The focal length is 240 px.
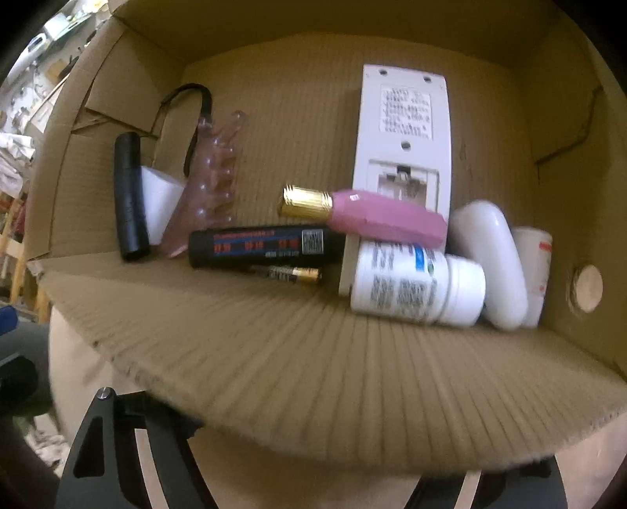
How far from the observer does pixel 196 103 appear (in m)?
0.13

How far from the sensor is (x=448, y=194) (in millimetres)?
87

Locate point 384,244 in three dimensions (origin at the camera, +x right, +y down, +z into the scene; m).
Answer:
(0.024, -0.009, 0.078)

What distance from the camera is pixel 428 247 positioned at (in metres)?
0.08

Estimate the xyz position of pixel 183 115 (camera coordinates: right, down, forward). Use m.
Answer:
(-0.098, -0.119, 0.137)

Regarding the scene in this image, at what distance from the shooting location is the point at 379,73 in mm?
87

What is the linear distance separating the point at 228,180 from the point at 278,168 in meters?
0.03

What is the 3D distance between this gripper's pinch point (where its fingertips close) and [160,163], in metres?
0.17

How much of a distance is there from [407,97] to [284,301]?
108 millimetres

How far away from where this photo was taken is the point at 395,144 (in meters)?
0.09

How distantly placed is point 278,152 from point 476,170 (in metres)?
0.11

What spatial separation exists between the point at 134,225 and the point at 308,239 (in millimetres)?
98

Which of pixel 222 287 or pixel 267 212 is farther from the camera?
pixel 267 212

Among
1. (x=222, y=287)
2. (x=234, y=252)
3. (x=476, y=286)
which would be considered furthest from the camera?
(x=234, y=252)

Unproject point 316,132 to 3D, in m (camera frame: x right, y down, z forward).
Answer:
(0.002, -0.077, 0.117)

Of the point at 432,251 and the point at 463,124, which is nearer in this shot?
the point at 432,251

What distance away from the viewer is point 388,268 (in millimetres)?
73

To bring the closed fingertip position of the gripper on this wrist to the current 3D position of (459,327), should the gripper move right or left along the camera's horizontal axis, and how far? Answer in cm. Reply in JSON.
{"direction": "right", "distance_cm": 5.2}

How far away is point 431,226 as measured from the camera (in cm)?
7.8

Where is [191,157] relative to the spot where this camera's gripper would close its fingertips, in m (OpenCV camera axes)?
(-0.083, -0.114, 0.006)

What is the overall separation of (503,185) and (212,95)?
7.75 inches

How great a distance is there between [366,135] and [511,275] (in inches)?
3.28

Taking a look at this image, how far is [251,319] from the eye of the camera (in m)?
0.07

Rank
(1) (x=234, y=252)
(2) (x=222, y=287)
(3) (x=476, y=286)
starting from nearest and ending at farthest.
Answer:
(3) (x=476, y=286) < (2) (x=222, y=287) < (1) (x=234, y=252)

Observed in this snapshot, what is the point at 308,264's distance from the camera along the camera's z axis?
11.5cm
